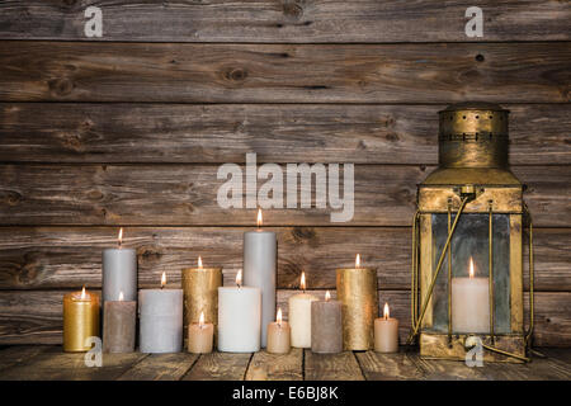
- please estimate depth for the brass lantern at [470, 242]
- Around 153 cm.
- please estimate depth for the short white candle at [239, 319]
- Around 154 cm.
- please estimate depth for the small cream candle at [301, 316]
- Around 158 cm.
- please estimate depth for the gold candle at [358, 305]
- Around 156 cm.
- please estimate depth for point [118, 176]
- Around 168 cm.
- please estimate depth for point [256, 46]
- Around 169 cm.
